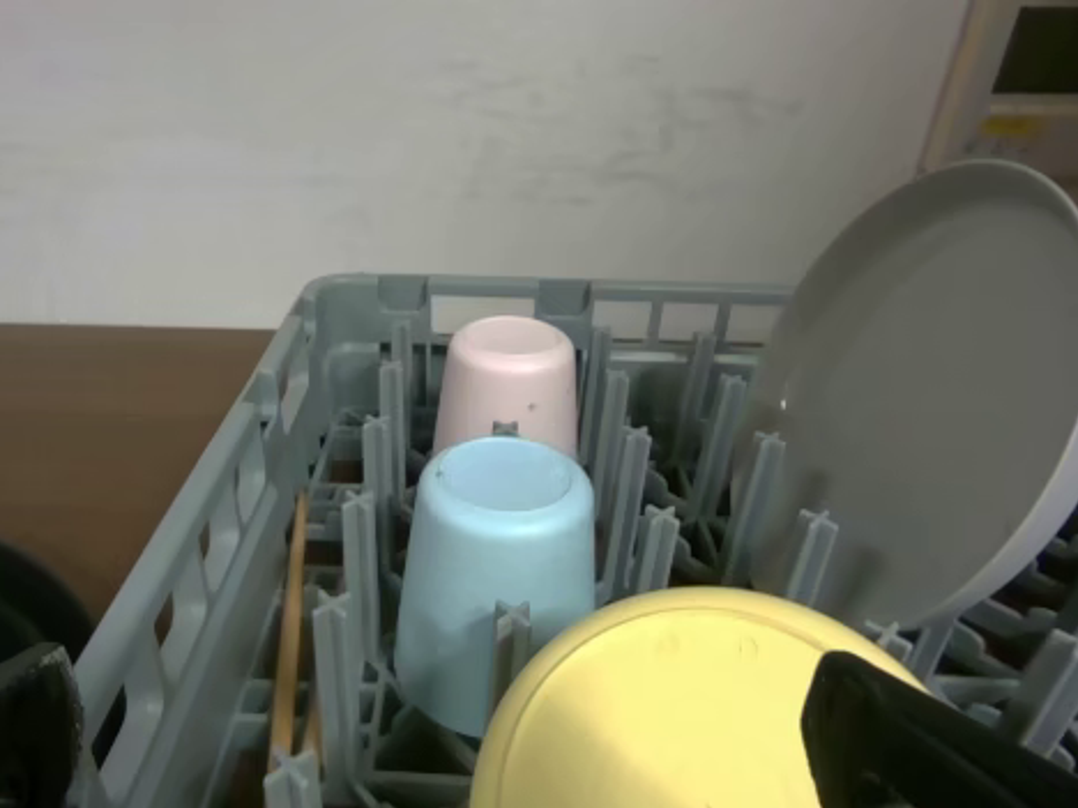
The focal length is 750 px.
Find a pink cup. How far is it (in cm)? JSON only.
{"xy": [507, 380], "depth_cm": 33.1}
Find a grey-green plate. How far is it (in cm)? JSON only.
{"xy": [945, 380], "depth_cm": 27.7}
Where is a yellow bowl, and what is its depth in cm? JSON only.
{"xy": [692, 714], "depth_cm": 18.2}
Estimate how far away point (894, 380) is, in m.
0.305
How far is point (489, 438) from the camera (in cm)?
27.0
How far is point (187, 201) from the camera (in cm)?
58.8
